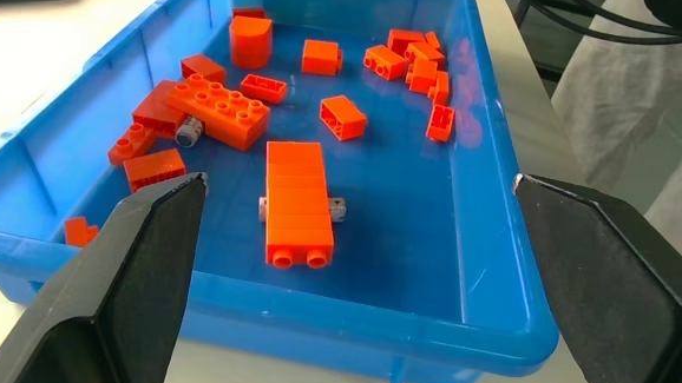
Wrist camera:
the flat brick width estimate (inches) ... 1.3
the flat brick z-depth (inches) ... 8.7
